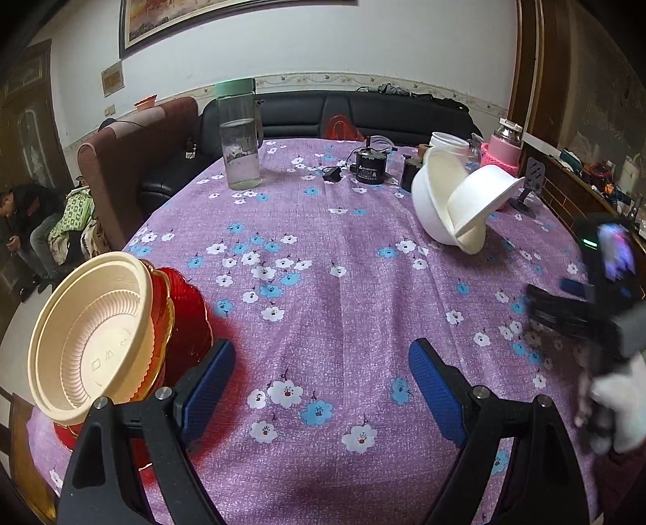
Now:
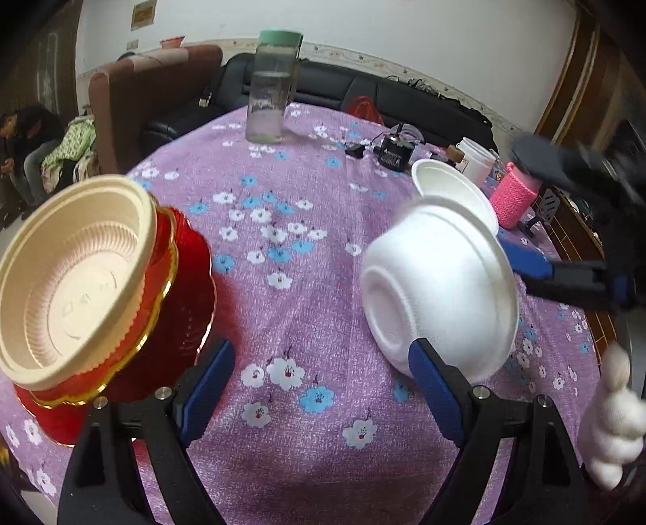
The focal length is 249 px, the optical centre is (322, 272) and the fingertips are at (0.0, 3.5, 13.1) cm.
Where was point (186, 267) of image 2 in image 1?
[184, 317]
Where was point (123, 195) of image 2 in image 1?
[123, 266]
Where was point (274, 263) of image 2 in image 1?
[267, 299]
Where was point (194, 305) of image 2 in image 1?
[200, 348]
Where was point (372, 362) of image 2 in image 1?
[366, 373]
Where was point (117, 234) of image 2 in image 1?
[127, 298]
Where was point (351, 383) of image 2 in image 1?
[348, 394]
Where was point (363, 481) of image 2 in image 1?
[371, 482]
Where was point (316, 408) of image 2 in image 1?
[317, 421]
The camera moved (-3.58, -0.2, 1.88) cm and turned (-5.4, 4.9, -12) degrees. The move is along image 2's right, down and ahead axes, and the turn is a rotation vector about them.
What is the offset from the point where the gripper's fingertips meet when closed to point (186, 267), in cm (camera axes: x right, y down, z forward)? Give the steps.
In image 1: (184, 317)
Lens distortion: too large to triangulate
Depth by eye ≈ 13.2 cm
Right of the camera ≈ -8.1 cm
Down from the camera ≈ -0.3 cm
From the fingertips = (right, down, depth) − fingertips = (-8.1, -0.3, 13.2) − (0.0, 3.5, 13.1) = (-8.1, -3.8, 0.1) cm
Between the fingers? no
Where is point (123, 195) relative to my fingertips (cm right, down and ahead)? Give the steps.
In image 1: (123, 266)
Lens distortion: too large to triangulate
Depth by eye ≈ 11.5 cm
Right of the camera ≈ -12.7 cm
Down from the camera ≈ -4.9 cm
From the fingertips = (right, down, depth) − fingertips = (-12.7, -4.9, 11.5) − (0.0, 3.5, 13.1) = (-12.7, -8.4, -1.6) cm
Between the fingers? no
